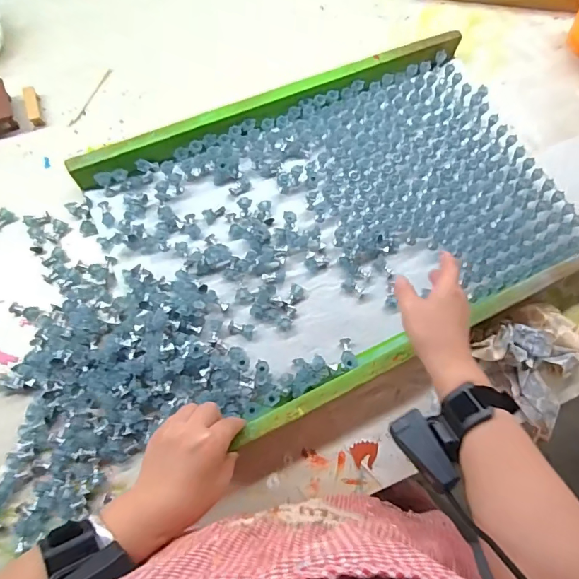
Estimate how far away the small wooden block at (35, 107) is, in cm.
61.1
